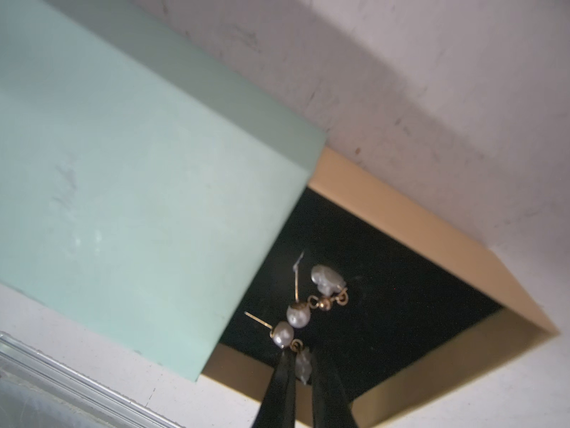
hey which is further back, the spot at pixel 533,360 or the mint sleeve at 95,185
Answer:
The spot at pixel 533,360 sits farther back.
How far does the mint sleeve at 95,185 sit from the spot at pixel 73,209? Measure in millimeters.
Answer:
11 millimeters
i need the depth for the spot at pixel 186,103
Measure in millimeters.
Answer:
It's roughly 48 millimeters from the lens.
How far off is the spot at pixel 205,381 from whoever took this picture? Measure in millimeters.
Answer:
Around 157 millimeters.
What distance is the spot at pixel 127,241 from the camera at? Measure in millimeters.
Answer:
Estimated at 63 millimeters.
